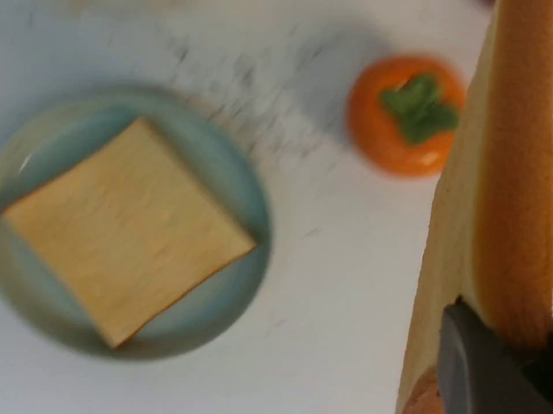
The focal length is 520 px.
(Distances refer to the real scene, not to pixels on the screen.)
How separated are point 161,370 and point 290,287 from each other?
4.04 inches

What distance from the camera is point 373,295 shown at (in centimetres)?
36.0

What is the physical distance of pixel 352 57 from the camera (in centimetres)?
38.4

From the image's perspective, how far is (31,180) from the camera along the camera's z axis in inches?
13.95

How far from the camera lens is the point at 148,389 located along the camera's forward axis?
34.8 cm

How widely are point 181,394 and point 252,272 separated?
9.3 centimetres

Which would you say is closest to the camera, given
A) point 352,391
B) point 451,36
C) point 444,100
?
point 444,100

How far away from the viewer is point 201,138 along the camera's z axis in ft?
1.199

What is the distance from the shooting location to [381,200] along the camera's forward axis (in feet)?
1.213

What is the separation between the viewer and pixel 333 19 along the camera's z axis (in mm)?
387

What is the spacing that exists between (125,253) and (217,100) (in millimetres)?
127

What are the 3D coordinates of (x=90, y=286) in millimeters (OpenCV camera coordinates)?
(-114, 49, 322)

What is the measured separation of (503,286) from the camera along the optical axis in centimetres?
9.2

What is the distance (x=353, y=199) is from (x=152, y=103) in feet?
0.510

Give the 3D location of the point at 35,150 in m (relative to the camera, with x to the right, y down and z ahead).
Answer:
(-0.163, -0.038, 0.358)

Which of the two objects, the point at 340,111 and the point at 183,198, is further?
the point at 340,111

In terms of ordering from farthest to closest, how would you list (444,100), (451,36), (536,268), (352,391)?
(451,36) → (352,391) → (444,100) → (536,268)

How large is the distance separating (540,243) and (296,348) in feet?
0.910

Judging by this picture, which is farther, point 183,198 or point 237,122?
point 237,122

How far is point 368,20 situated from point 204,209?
0.189 meters

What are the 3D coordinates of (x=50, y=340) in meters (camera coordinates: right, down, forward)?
(-0.146, 0.086, 0.340)

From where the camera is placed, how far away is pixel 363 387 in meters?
0.353

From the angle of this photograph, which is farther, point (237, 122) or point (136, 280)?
point (237, 122)
